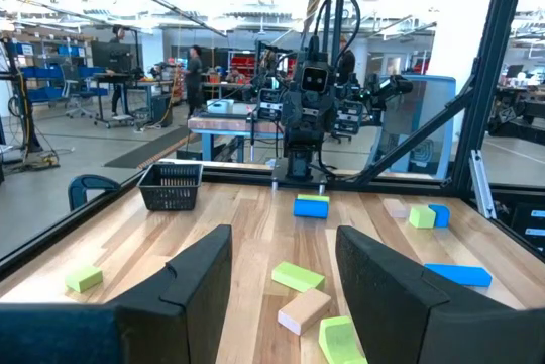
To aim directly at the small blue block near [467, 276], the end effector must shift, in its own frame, down.
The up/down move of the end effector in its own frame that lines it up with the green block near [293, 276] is 7.7 inches down.
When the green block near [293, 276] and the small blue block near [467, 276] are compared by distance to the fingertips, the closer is the green block.
